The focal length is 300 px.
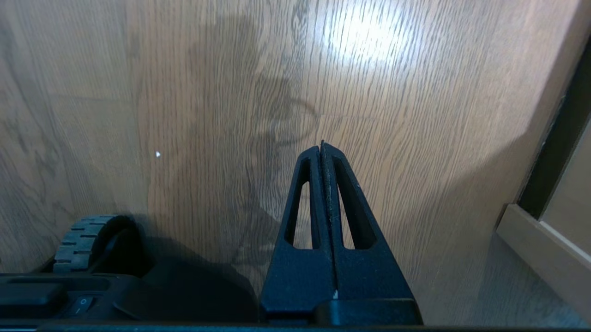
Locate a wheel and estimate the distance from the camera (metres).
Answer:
(87, 242), 0.414 metres

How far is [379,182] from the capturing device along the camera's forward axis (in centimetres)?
48.1

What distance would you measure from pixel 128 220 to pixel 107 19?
30.8 cm

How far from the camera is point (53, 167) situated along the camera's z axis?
19.12 inches

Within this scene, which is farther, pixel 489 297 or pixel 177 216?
pixel 489 297

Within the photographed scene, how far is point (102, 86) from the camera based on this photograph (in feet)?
1.424

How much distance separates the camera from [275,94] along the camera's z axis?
433 millimetres

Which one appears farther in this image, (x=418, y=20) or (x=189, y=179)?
(x=189, y=179)

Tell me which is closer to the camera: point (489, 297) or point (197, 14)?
point (197, 14)

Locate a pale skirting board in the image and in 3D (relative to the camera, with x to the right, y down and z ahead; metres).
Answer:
(539, 249), at (0.350, 0.118, 0.417)

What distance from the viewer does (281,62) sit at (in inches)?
16.39

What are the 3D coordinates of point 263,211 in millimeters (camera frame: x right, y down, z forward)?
(-54, 77, 505)

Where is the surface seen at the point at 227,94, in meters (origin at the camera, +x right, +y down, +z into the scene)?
(-0.100, -0.107, 0.434)

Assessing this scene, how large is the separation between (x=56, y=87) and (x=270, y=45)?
1.071 ft

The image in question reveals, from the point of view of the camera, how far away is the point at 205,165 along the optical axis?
0.477 meters

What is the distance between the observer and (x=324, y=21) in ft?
1.300

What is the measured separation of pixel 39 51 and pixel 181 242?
35.9cm

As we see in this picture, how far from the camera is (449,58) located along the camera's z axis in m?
0.411

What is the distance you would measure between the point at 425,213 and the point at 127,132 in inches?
19.86
